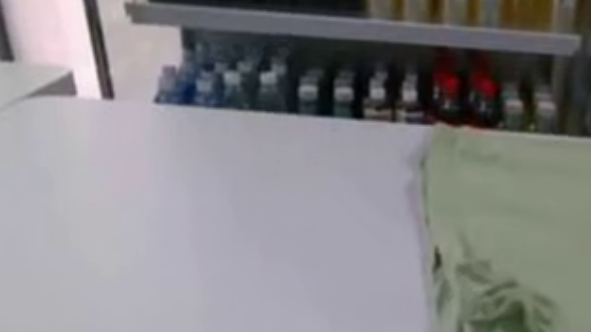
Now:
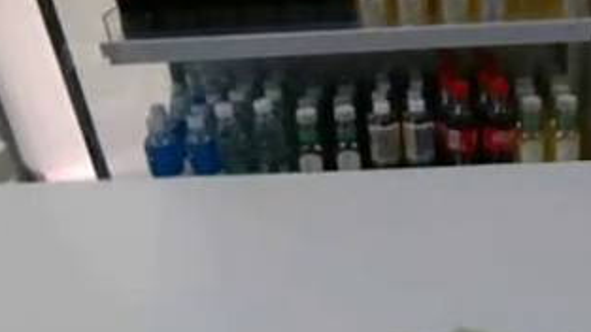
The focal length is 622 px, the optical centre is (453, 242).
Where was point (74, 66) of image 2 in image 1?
[99, 19]
